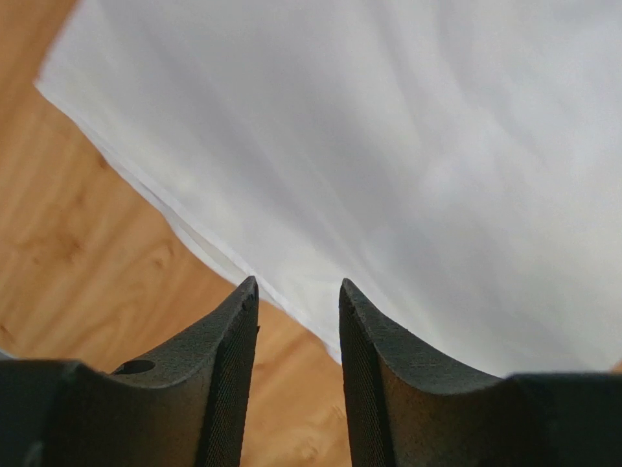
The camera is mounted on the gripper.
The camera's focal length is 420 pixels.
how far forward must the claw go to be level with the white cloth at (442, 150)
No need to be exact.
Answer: 0.14 m.
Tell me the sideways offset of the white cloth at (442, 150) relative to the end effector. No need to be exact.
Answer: 0.09 m right.
